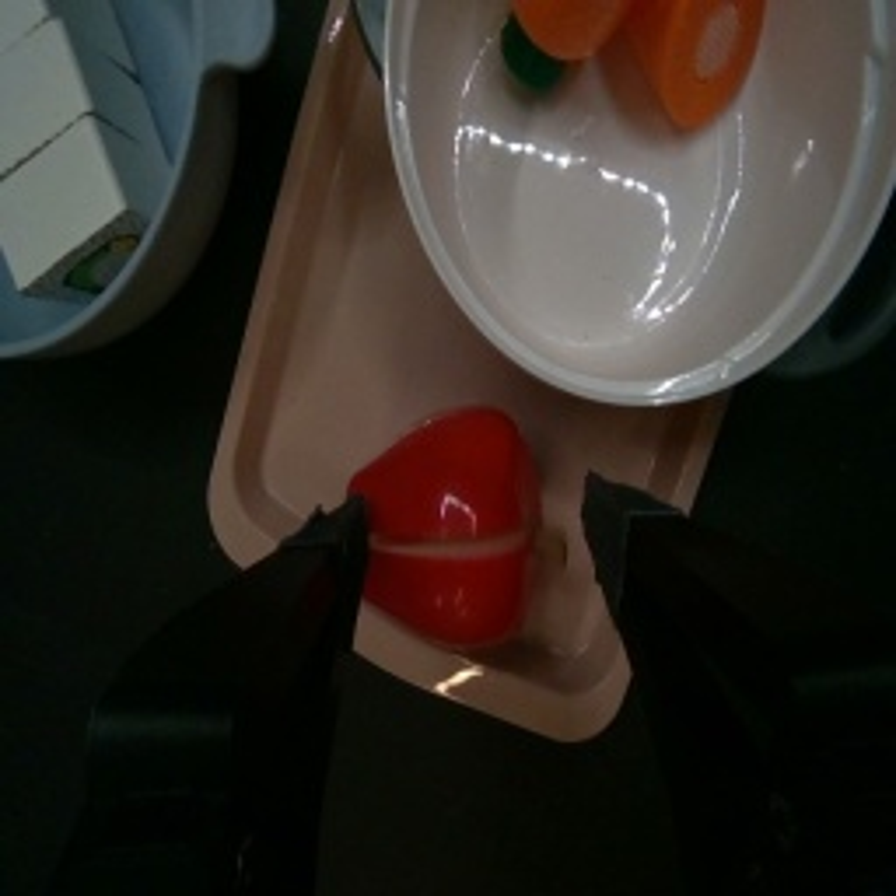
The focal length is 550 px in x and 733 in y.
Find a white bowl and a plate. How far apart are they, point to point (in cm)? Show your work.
White bowl: at (645, 250), depth ≈ 17.6 cm
Plate: at (302, 334), depth ≈ 19.2 cm
Difference in the image plane ≈ 11.6 cm
Depth difference = 19.2 - 17.6 = 1.6 cm
Total distance = √(difference in the image plane² + depth difference²) = √(11.6² + 1.6²) = 11.7 cm
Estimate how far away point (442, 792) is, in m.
0.20
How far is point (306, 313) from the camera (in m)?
0.19
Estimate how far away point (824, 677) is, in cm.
7.1
